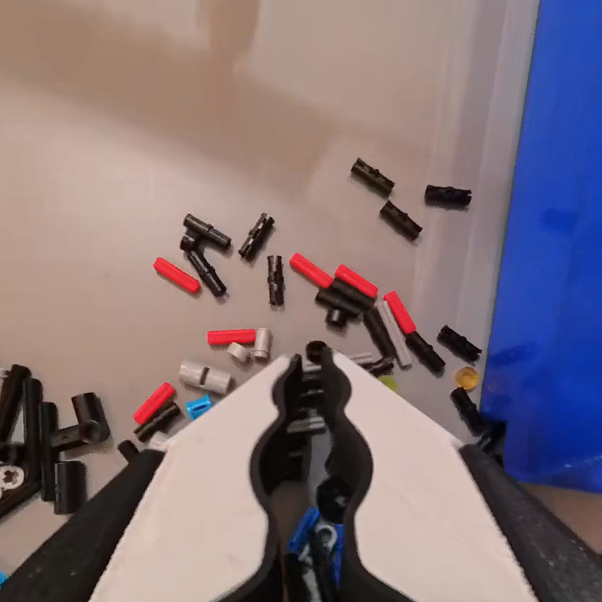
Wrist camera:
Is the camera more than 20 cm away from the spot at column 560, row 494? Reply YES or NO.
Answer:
NO
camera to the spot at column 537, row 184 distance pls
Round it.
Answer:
Its depth is about 16 cm.
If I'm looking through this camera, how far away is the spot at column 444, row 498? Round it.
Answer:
Somewhere near 8 cm.
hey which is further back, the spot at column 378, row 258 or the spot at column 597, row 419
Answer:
Probably the spot at column 378, row 258.
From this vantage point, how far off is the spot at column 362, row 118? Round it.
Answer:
I'd say 19 cm.
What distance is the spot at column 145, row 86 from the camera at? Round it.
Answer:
Maybe 18 cm.
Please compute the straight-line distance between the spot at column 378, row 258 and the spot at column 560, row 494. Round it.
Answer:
That's roughly 11 cm.
